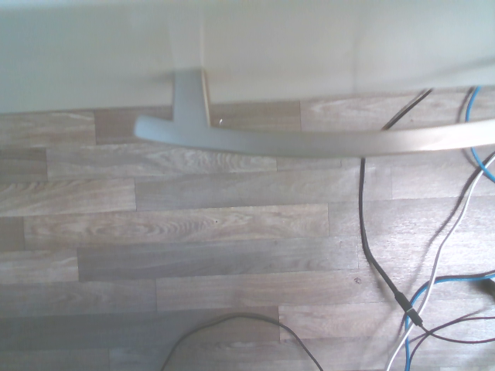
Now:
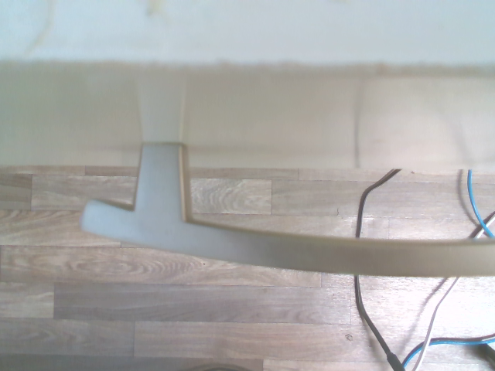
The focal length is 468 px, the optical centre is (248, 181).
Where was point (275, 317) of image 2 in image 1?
[287, 266]
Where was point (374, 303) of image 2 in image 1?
[380, 247]
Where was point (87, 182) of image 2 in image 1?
[99, 151]
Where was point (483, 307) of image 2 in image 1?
[484, 244]
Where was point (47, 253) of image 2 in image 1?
[67, 220]
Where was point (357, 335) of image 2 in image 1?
[366, 278]
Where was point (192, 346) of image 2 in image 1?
[211, 298]
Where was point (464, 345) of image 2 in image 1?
[468, 281]
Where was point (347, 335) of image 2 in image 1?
[356, 279]
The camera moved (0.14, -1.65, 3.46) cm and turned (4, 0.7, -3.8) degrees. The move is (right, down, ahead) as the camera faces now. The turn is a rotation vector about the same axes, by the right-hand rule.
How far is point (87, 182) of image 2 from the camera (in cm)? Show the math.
In image 1: (99, 151)
Lens distortion: small
Corrected for the turn = (99, 151) rotated by (-4, -0.7, 3.8) degrees = (94, 174)
Parallax in y = 174 - 182 = -8 px, too small to triangulate
Estimated depth ≈ 86.7 cm
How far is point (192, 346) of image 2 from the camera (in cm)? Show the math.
In image 1: (211, 298)
Lens distortion: small
Corrected for the turn = (211, 298) rotated by (-4, -0.7, 3.8) degrees = (196, 331)
Parallax in y = 331 - 346 = -15 px
Pixels from centre = 331 - 181 = 150 px
Depth = (focal length · move down - pixels from centre · move ahead) / parallax = (468 · (-1.65) - 150 · 3.46) / (-15) = (-772.2 - 519) / (-15) = -1291.2 / (-15) = 86.1 cm
